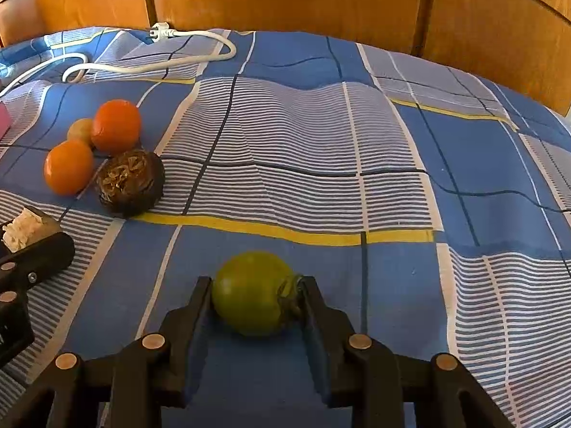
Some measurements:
**Please work out how wide the green fruit is. (in cm) Return JSON.**
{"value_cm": 3.1}

